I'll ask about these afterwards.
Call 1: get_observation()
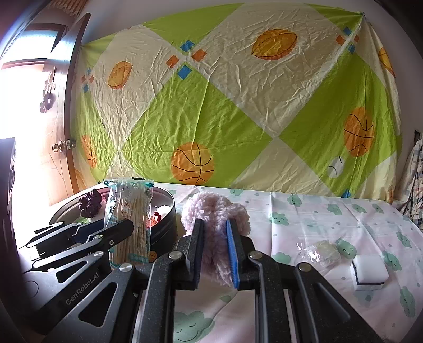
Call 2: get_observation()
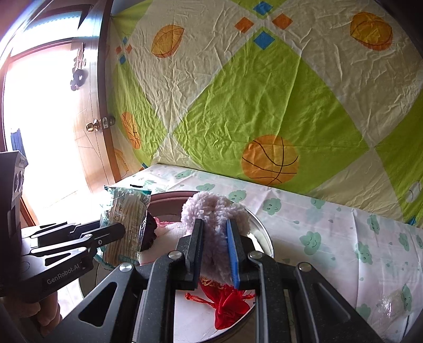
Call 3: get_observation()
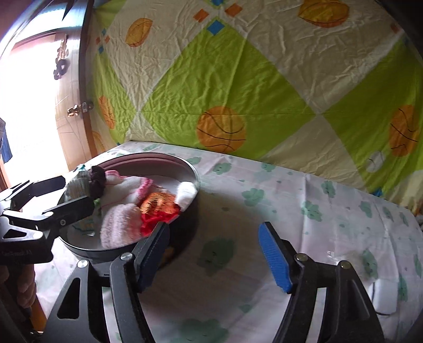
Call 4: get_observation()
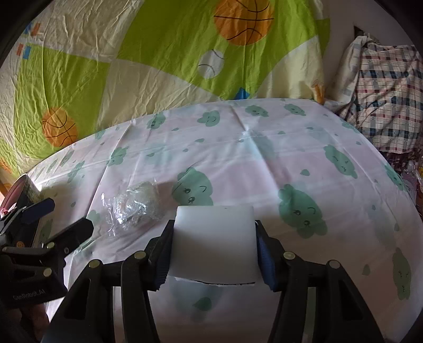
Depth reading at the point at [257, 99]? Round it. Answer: 34 cm
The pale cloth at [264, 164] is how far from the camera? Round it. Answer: 19 cm
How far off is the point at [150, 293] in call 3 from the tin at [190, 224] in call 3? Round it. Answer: 11 cm
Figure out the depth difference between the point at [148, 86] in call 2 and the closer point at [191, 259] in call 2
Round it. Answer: 38 cm
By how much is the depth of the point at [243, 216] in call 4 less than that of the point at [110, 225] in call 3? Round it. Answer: 9 cm
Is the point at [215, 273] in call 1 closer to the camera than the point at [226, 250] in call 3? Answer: yes
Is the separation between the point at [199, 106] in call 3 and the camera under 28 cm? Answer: no
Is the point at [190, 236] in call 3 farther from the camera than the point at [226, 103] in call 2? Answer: no
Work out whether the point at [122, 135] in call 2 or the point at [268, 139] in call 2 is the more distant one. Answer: the point at [122, 135] in call 2
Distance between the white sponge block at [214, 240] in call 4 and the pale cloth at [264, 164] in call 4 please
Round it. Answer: 13 cm
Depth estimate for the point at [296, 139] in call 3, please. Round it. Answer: 36 cm
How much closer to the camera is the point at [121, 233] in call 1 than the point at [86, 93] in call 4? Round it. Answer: 13 cm
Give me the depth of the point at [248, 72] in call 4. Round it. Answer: 30 cm
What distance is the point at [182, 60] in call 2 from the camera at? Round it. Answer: 35 cm
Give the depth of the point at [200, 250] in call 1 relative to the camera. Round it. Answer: 8 cm
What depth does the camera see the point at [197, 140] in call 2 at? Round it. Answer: 45 cm
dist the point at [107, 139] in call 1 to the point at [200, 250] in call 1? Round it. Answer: 68 cm
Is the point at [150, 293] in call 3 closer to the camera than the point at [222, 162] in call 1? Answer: yes
